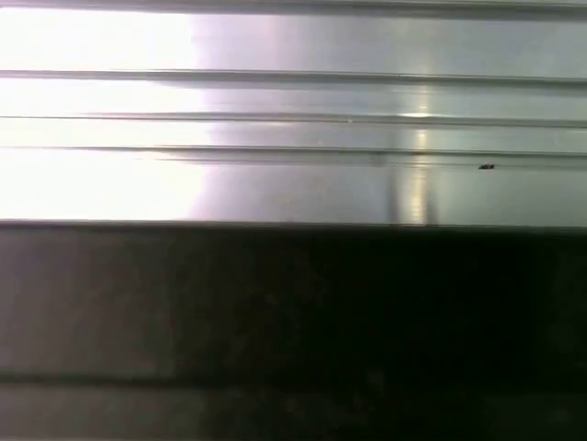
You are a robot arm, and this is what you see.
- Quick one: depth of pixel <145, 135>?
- 7.8 in
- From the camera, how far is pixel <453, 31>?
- 7.7 in
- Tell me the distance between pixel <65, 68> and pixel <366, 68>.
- 6.3 in
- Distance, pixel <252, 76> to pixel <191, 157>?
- 2.2 in
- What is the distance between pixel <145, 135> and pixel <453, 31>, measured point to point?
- 6.9 in
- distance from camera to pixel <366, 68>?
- 7.7 in
